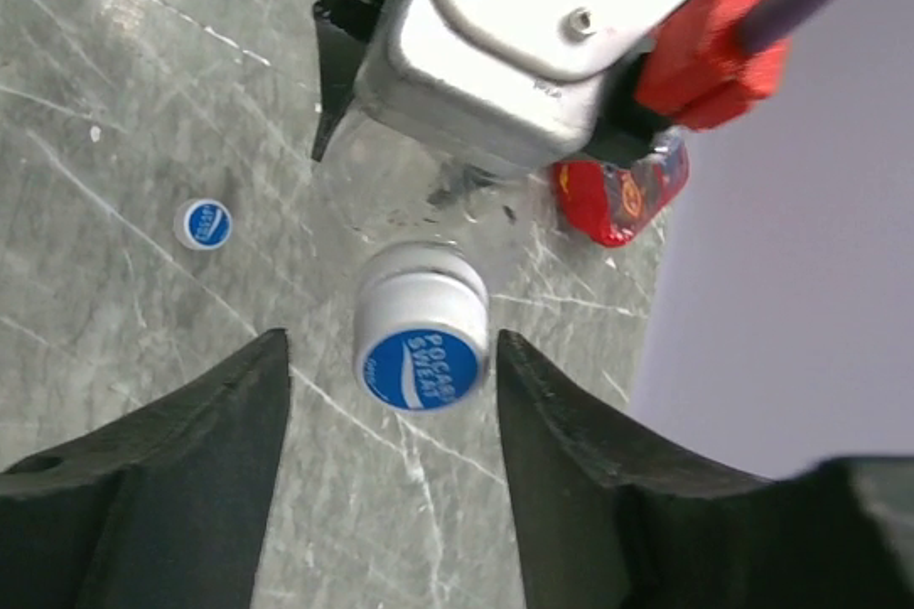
(1) If you spun the picture half a turn, which of the blue-and-white cap at (422, 339) or the bottle at (425, 233) would sit lower in the frame?
Solution: The bottle
(2) Sweeping upward from the bottom border of the picture, would the bottle at (425, 233) be reached after the blue-and-white cap at (422, 339)?
Solution: Yes
